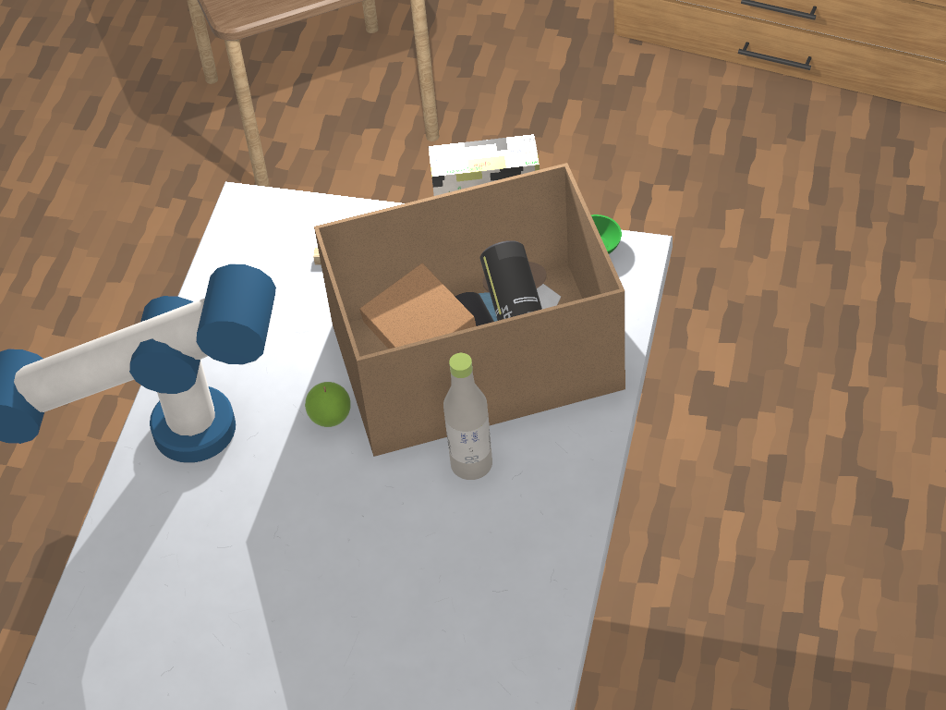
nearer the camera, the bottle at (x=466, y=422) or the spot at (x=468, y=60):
bottle at (x=466, y=422)
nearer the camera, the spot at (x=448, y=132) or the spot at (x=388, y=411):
spot at (x=388, y=411)
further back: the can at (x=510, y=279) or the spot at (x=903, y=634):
spot at (x=903, y=634)
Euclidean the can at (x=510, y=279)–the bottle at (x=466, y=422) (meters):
0.23
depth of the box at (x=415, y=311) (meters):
2.70
